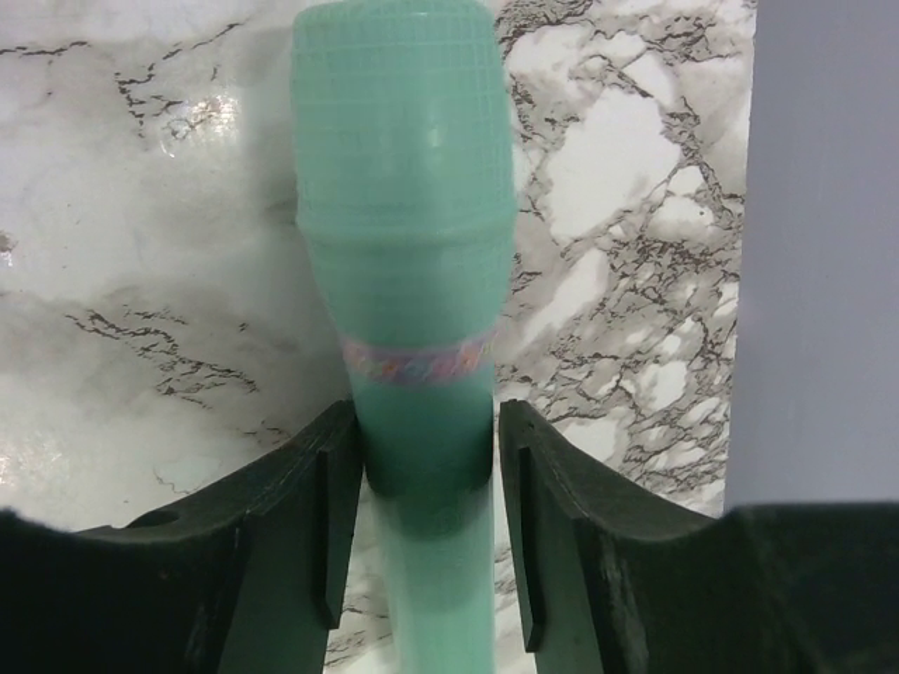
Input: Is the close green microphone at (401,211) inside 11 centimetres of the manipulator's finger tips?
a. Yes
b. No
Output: a.
